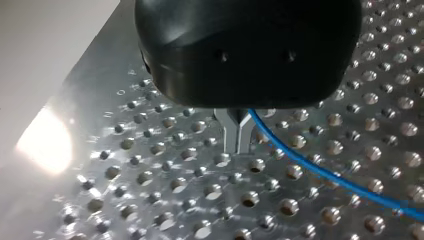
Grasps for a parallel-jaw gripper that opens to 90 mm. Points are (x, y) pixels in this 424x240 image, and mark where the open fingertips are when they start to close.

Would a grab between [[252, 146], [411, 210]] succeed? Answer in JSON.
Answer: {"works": true}

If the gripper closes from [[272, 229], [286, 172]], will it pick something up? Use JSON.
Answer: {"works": false, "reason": "finger_hits_object"}

